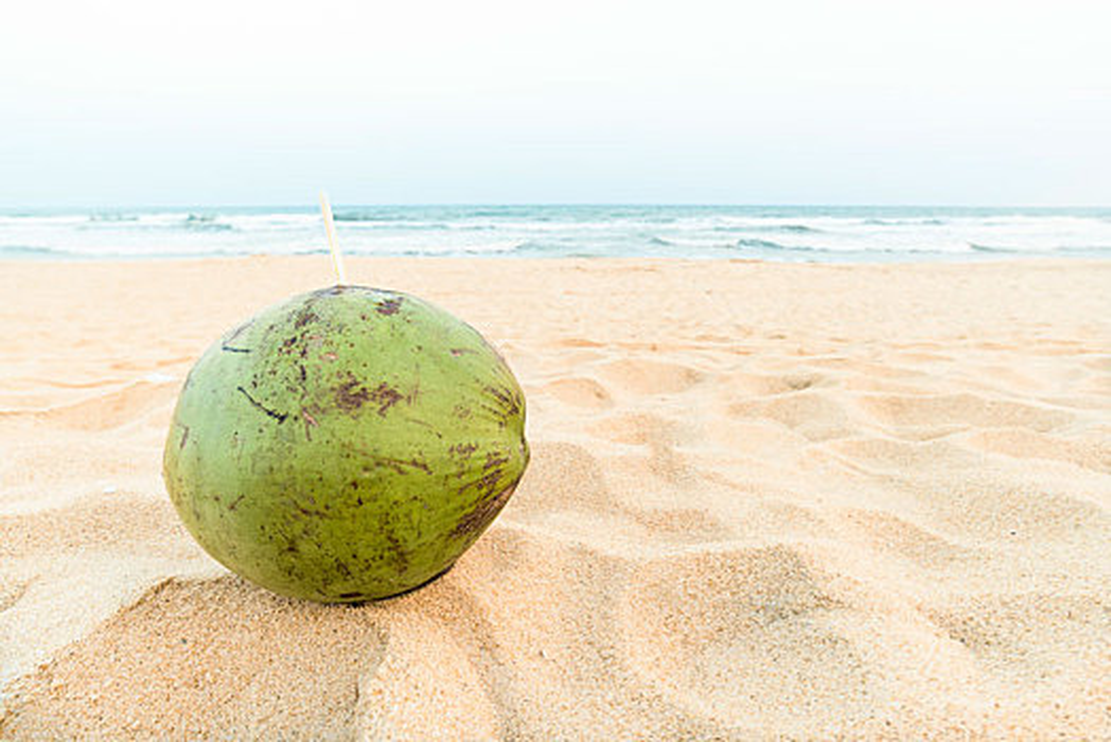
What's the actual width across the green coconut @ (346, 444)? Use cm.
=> About 20.2cm.
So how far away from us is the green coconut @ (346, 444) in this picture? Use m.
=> Roughly 0.463m.
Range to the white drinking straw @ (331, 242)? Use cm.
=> Somewhere near 56.3cm.
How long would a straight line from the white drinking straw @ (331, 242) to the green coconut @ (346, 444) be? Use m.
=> Approximately 0.162m.
